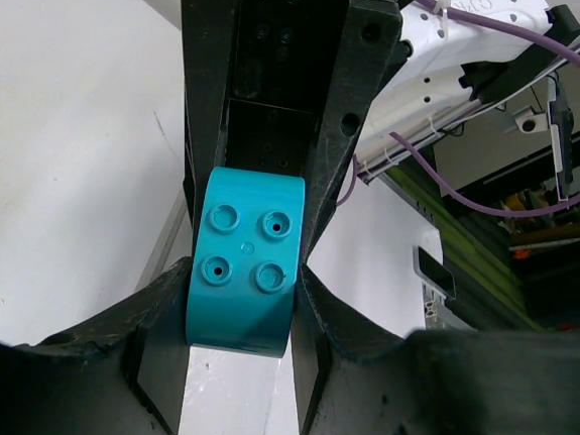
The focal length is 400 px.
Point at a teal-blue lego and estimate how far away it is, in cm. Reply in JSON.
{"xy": [244, 268], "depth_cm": 12.2}
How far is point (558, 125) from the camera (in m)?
0.638
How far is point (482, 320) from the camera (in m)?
3.075
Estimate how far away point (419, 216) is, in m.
1.012
